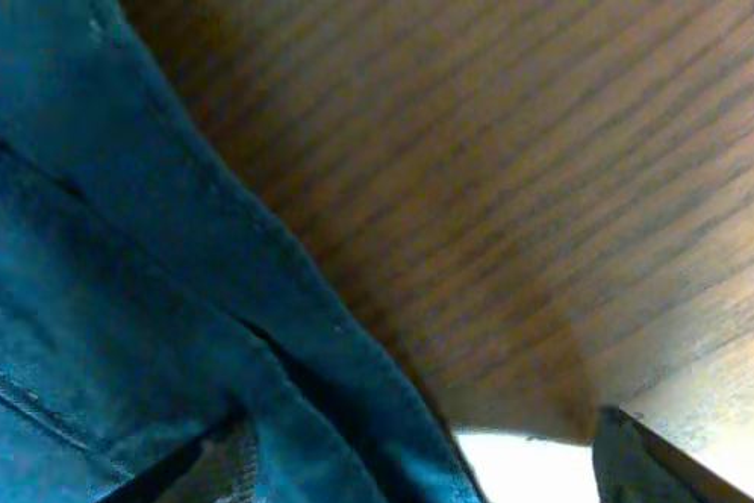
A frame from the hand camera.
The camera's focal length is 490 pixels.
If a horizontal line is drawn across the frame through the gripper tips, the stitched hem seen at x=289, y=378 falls above it.
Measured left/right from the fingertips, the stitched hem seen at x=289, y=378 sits 24 mm to the left.
